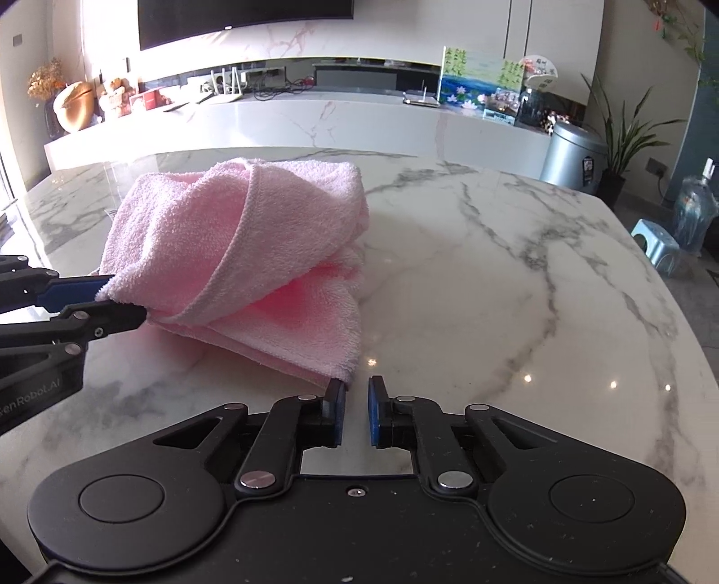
Input: Please tell me whether the spot at pixel (244, 234) or the counter @ (517, 287) is farther from the camera.
Output: the counter @ (517, 287)
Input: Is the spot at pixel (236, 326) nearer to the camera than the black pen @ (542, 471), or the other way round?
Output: not in the image
